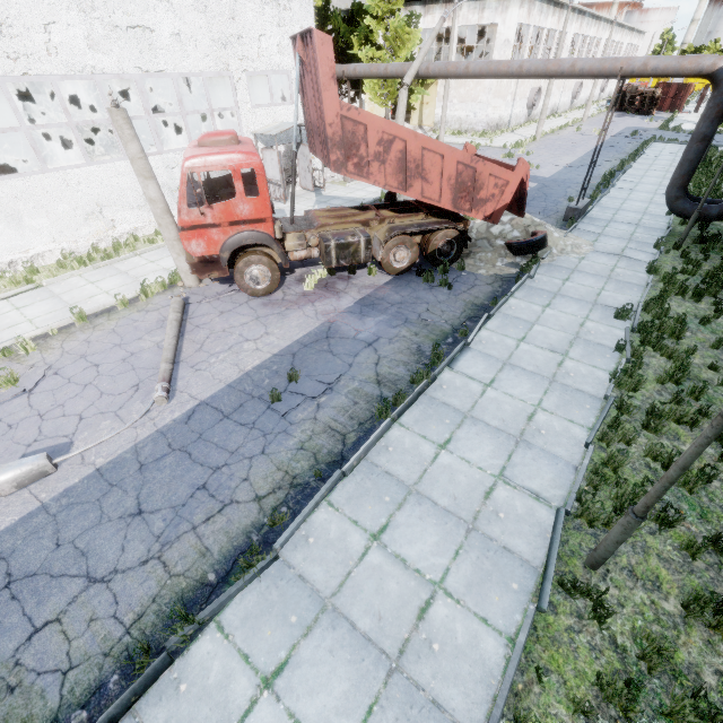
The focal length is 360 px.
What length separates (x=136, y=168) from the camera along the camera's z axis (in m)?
8.99

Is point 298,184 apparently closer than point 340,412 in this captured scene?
No

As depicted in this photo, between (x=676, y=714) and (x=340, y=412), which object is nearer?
(x=676, y=714)

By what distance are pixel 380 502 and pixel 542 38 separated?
159 ft

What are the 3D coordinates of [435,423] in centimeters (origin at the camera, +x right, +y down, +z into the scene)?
(140, 116, 682)

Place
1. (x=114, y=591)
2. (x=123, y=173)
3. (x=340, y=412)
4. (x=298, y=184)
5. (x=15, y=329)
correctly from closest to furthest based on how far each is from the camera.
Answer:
(x=114, y=591), (x=340, y=412), (x=15, y=329), (x=123, y=173), (x=298, y=184)

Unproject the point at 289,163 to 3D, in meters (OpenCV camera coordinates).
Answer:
(-4.43, -12.24, 22.31)

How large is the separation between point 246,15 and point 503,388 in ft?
59.3

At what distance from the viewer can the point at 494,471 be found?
5984 millimetres

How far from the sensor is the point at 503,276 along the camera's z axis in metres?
11.3

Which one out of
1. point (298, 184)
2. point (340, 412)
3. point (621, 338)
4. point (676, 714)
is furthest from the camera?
point (298, 184)

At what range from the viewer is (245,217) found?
9133 mm

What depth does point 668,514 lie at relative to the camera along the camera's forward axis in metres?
5.07

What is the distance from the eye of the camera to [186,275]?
11.0m

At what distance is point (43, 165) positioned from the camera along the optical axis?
11.7m

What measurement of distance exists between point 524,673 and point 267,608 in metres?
3.05

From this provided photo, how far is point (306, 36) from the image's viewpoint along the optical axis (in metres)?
8.09

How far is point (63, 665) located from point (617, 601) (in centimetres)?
660

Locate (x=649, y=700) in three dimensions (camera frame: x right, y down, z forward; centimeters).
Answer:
(303, 357, 381)

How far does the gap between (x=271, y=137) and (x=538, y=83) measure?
36.5m

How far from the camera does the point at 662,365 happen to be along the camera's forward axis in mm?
8016

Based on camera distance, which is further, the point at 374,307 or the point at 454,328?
the point at 374,307

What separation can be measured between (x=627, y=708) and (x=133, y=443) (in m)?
7.67
